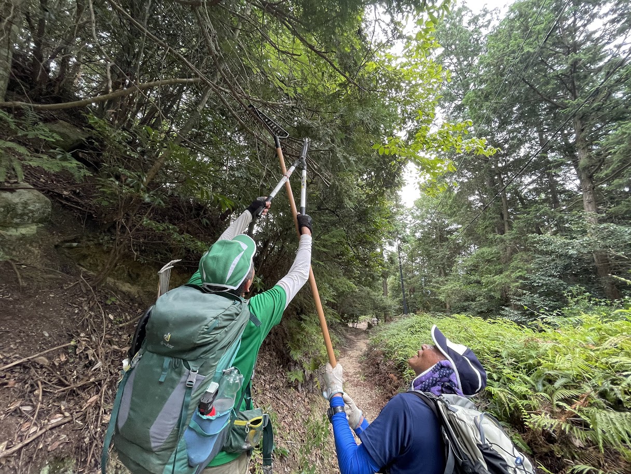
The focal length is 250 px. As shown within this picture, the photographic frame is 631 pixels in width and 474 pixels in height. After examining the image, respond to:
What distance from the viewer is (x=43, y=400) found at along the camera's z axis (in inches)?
97.0

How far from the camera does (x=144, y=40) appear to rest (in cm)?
295

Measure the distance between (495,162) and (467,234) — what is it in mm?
4864

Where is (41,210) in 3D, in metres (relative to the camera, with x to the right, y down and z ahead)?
(-3.93, -0.39, 3.56)

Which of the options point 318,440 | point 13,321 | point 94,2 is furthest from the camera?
point 318,440

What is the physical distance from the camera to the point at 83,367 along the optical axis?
2.93 metres

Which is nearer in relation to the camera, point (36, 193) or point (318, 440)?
point (36, 193)

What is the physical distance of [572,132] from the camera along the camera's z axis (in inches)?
492

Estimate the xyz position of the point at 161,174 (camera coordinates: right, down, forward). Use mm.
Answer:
(-2097, -856, 3383)

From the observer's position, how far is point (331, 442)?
15.2 feet

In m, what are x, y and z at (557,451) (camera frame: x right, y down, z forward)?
(2.80, 2.48, 2.88)

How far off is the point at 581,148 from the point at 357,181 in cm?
1256

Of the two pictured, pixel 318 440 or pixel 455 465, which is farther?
pixel 318 440

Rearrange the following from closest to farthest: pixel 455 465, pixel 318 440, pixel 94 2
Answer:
pixel 455 465 → pixel 94 2 → pixel 318 440

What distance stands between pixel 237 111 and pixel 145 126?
53.2 inches

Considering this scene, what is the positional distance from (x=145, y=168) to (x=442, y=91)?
64.1 ft

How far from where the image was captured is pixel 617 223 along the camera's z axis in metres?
10.3

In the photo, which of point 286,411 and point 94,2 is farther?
point 286,411

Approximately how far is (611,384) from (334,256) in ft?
17.3

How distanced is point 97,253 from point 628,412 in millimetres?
7186

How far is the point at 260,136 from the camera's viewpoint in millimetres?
3857

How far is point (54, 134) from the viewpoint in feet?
7.76

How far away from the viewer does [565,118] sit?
41.2 feet
